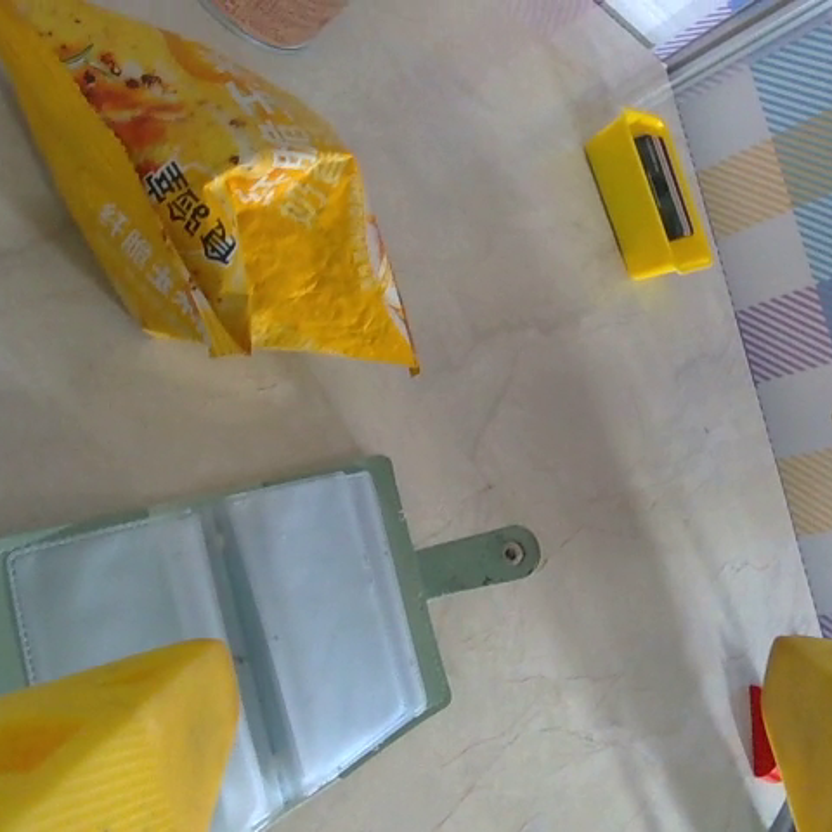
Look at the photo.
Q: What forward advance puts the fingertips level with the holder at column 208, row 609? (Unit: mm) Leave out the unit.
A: 89
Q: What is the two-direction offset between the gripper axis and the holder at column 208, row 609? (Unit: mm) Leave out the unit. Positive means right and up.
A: -85, -68
